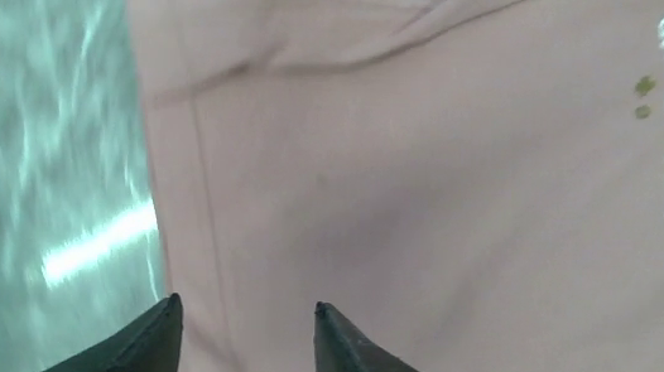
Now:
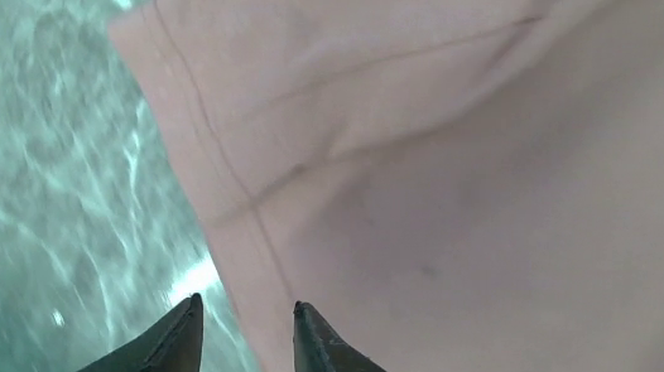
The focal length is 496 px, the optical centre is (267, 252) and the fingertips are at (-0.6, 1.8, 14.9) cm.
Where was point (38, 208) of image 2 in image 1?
out of view
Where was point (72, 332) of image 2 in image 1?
out of view
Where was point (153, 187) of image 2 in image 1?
[104, 56]
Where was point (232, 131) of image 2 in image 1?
[193, 21]
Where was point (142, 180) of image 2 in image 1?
[94, 48]
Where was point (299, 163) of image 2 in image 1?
[244, 61]
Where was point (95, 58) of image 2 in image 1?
out of view
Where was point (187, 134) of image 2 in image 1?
[150, 17]
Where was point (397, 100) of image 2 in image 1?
[329, 35]
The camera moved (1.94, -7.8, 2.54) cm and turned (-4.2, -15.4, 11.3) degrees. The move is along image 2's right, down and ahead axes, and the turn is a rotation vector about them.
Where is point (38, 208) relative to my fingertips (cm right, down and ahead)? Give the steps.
Match in image 1: out of view, so can't triangulate
Depth by eye ≈ 25.2 cm
Right of the camera = (x − centre x) × depth / focal length = (38 − 267) × 25.2 / 496 = -11.6 cm
Down from the camera = (y − centre y) × depth / focal length = (208 − 252) × 25.2 / 496 = -2.2 cm
Offset = (right, down, depth) − fingertips = (-11.6, -2.2, 25.2) − (-0.6, 1.8, 14.9) = (-11.0, -4.0, 10.3) cm
Is that point where the fingertips would close? no
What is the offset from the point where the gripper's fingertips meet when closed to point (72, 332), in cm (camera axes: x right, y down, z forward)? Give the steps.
Match in image 1: out of view, so can't triangulate
Depth by eye ≈ 26.2 cm
Right of the camera = (x − centre x) × depth / focal length = (72 − 267) × 26.2 / 496 = -10.3 cm
Down from the camera = (y − centre y) × depth / focal length = (332 − 252) × 26.2 / 496 = 4.2 cm
Offset = (right, down, depth) − fingertips = (-10.3, 4.2, 26.2) − (-0.6, 1.8, 14.9) = (-9.7, 2.4, 11.3) cm
Is that point where the fingertips would close? no
